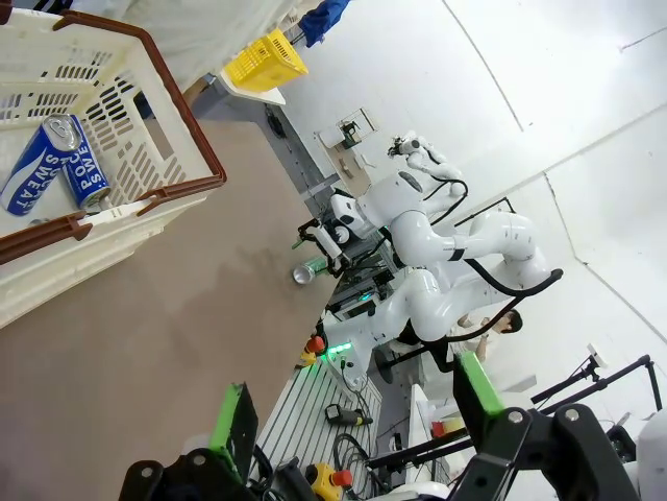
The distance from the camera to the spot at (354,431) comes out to 107.5 cm.
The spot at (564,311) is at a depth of 339.1 cm.
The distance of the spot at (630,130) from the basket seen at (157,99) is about 484.9 cm.
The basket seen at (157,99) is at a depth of 41.2 cm.
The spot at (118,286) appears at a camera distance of 45.8 cm.
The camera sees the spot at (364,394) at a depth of 125.5 cm.
